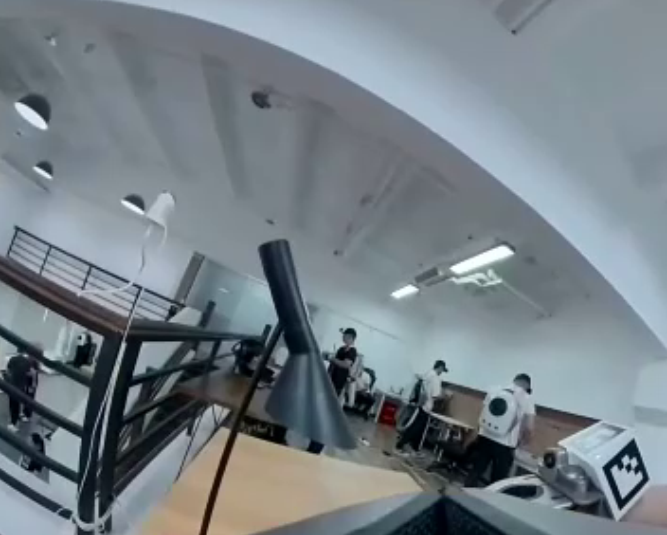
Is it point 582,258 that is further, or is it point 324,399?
point 582,258

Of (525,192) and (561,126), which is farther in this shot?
(561,126)

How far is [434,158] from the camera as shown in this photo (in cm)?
131.2

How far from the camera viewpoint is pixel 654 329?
123.4 centimetres

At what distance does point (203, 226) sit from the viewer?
668.1cm

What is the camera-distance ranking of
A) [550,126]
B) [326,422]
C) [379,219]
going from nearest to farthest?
[326,422]
[550,126]
[379,219]

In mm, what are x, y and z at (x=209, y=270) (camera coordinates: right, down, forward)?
(-2883, -10, 6987)

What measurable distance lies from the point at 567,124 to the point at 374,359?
5.317 metres

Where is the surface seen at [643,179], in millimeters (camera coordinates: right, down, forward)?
(2411, -963, 1529)

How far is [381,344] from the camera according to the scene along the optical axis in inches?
232.01

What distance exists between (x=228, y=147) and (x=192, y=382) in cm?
440.0

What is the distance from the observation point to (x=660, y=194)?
1.406m

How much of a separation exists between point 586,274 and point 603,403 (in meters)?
1.927

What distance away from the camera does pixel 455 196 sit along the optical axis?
3.232 metres

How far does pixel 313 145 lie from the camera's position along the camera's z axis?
155.35 inches

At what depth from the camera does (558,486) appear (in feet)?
0.511

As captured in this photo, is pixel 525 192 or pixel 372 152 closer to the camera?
pixel 525 192

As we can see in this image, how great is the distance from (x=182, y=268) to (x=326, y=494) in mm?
6923

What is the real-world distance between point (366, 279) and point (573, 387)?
462.7 centimetres

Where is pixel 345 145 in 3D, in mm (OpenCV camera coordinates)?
(97, -1495, 3615)

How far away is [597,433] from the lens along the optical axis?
0.170 m

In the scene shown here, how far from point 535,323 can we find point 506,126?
326.6 cm

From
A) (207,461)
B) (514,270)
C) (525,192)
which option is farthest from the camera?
(514,270)
